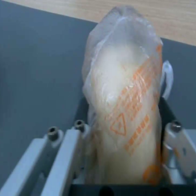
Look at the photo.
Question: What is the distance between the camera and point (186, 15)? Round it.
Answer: about 20 cm

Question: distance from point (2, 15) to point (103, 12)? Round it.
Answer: about 20 cm

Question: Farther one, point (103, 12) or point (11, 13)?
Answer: point (11, 13)

